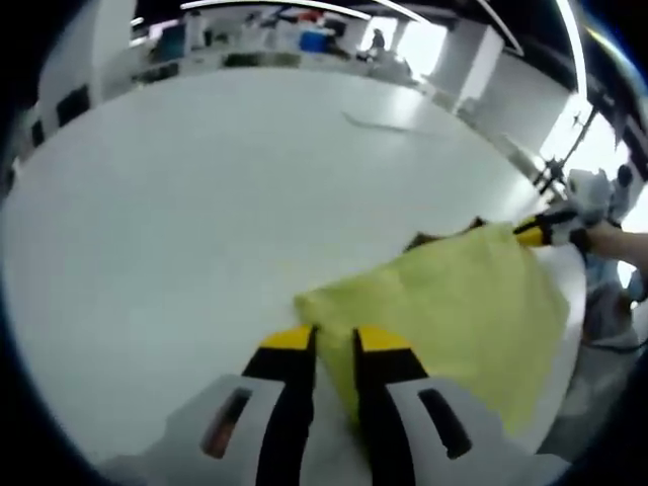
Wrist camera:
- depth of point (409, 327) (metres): 0.13
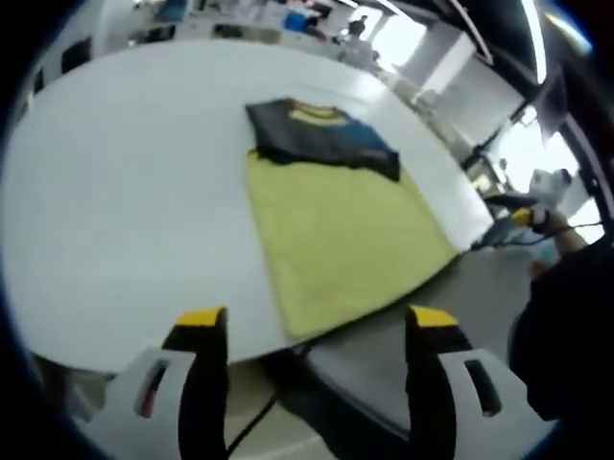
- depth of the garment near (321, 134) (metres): 0.37
